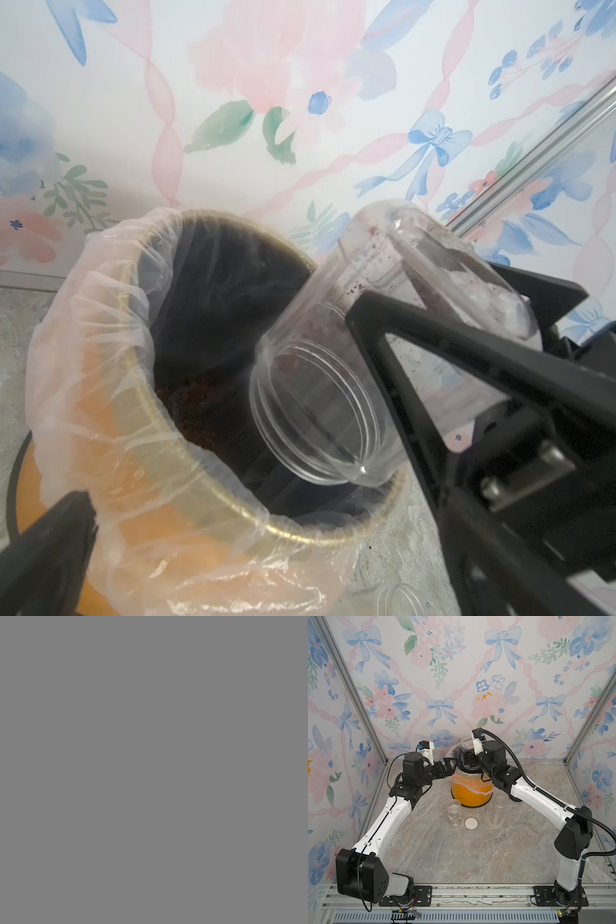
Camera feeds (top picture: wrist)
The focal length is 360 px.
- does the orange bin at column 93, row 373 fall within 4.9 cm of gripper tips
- No
